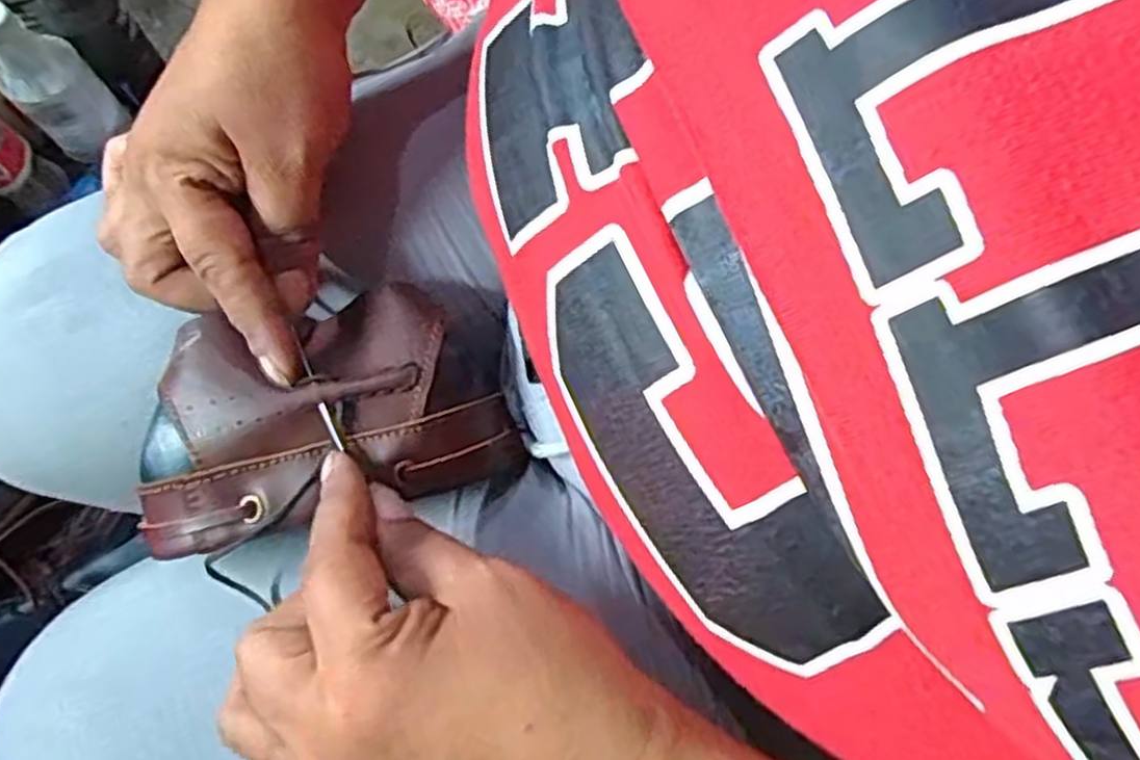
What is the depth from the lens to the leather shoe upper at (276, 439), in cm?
29.9
